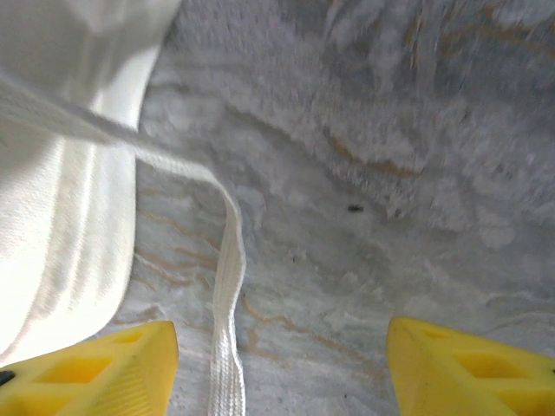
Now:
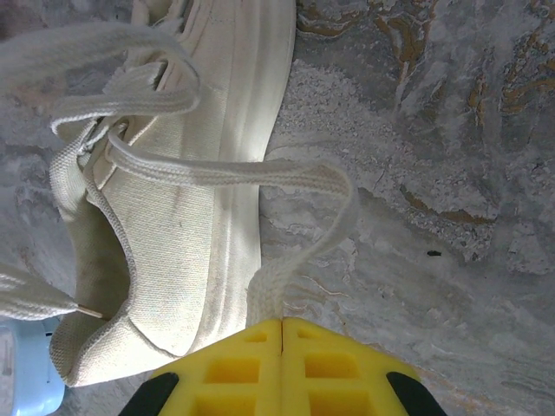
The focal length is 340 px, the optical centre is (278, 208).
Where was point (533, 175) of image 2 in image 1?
[461, 127]
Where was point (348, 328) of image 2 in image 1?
[248, 301]
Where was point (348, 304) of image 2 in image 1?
[250, 271]
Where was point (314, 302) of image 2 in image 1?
[206, 270]
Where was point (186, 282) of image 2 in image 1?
[10, 237]
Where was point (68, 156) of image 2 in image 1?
out of view
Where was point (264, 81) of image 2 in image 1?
out of view
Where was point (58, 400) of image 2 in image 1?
out of view
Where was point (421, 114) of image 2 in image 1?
[352, 47]
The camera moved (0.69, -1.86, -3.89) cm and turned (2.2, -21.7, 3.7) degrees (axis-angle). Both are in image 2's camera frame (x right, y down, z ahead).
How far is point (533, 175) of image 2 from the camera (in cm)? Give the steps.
Same point in image 1: (461, 127)
Lens distortion: small
Corrected for the turn = (461, 127) rotated by (-2.2, 21.7, -3.7) degrees = (670, 93)
Shift in x = 670 - 533 = 137 px
Pixels from centre = 670 - 278 = 392 px
Depth = (focal length × move right - pixels from centre × move ahead) / shift = (340 × 0.69 - 392 × (-3.89)) / 137 = (234.6 - (-1524.88)) / 137 = 1759.48 / 137 = 12.8 cm
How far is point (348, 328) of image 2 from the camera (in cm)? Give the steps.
Same point in image 1: (248, 301)
Lens distortion: small
Corrected for the turn = (248, 301) rotated by (-2.2, 21.7, -3.7) degrees = (387, 317)
Shift in x = 387 - 348 = 39 px
Pixels from centre = 387 - 278 = 109 px
Depth = (focal length × move right - pixels from centre × move ahead) / shift = (340 × 0.69 - 109 × (-3.89)) / 39 = (234.6 - (-424.01)) / 39 = 658.61 / 39 = 16.9 cm
